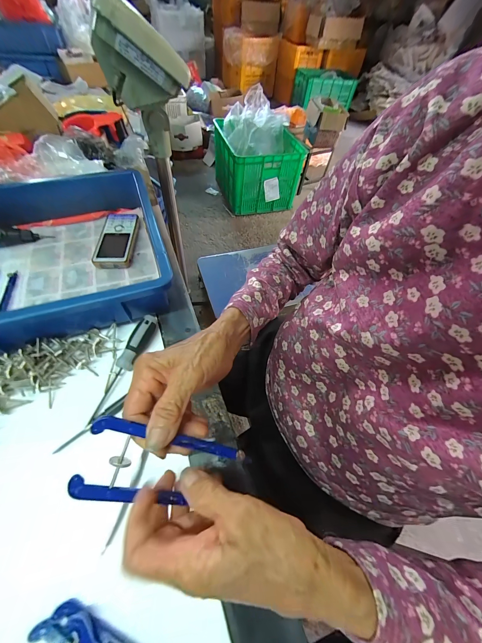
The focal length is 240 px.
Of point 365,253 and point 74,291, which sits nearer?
point 365,253

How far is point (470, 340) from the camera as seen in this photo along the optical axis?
136 mm

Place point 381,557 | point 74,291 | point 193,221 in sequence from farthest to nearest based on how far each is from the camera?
1. point 193,221
2. point 74,291
3. point 381,557

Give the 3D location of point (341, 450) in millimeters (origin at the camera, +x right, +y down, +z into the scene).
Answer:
(104, 132, 243)

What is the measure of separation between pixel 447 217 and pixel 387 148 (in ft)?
0.233

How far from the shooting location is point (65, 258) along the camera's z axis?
39.8 cm

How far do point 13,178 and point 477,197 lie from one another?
59.9 centimetres

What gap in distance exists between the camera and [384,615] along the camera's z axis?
126 mm

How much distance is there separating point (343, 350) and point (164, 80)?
58.0cm

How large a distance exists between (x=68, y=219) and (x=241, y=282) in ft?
2.600

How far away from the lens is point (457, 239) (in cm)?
14.1

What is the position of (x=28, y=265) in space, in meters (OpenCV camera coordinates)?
(-0.349, -0.092, 0.389)

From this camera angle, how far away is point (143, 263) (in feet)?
1.307

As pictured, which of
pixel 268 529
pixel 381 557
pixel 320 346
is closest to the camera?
pixel 268 529

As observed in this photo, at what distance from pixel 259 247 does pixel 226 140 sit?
1.025m

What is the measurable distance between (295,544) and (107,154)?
0.817 metres

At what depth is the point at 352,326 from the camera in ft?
0.677

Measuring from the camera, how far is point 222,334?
0.217m

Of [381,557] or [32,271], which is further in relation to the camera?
[32,271]

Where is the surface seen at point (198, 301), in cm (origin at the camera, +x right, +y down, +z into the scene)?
(-20.5, -9.6, 114.5)

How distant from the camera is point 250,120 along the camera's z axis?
5.738ft

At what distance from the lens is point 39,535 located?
0.780 feet

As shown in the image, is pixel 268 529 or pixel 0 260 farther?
pixel 0 260
